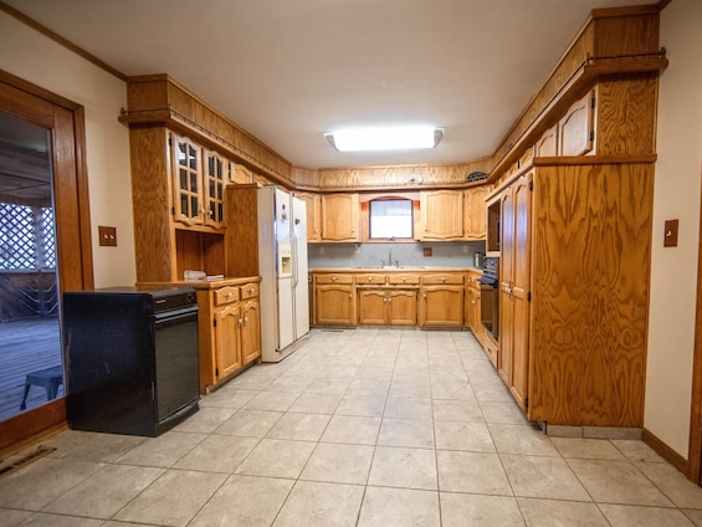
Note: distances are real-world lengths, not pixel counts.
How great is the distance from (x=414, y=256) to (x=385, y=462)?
146 inches

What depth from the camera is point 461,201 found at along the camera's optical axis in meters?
4.64

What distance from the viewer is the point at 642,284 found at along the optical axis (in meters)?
1.76

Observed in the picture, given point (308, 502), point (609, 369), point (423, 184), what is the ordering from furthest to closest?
point (423, 184) → point (609, 369) → point (308, 502)

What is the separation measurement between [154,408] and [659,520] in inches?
102

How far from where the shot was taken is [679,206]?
61.3 inches

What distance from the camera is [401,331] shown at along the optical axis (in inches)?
178

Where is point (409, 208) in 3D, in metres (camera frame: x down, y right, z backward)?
(-0.89, 0.96, -5.09)

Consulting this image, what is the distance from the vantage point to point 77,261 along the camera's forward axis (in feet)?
7.36

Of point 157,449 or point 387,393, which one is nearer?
point 157,449

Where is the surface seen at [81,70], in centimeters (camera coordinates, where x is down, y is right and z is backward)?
(-134, -186, -227)

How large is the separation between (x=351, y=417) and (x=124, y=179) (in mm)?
2513

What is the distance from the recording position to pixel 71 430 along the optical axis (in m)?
2.12

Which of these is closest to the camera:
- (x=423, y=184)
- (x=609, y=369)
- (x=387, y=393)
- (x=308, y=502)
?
(x=308, y=502)

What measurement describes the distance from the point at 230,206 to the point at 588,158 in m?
3.06

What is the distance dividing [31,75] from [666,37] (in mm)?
3701

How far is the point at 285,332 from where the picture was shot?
3.46 m

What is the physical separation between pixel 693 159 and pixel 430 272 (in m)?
3.08

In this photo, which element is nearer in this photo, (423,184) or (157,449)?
(157,449)

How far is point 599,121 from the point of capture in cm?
182

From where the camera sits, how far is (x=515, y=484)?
4.86 ft

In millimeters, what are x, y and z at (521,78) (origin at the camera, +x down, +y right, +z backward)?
(-1473, 1366, -2473)
